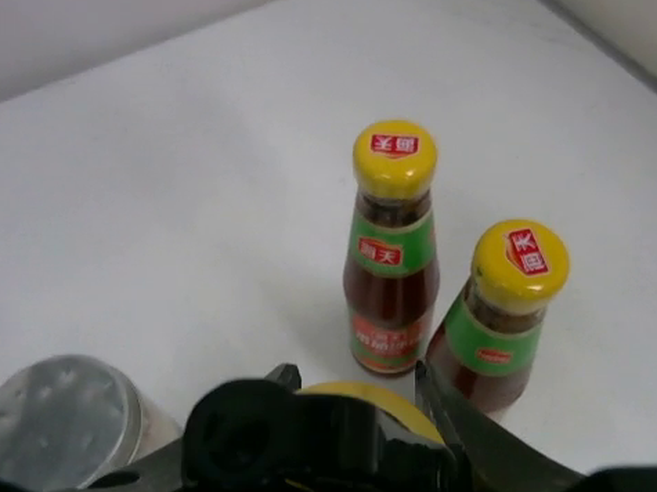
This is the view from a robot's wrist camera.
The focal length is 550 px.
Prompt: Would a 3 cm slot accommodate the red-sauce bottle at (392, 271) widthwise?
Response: no

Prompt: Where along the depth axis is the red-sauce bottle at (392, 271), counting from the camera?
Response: Close to 25.3 cm.

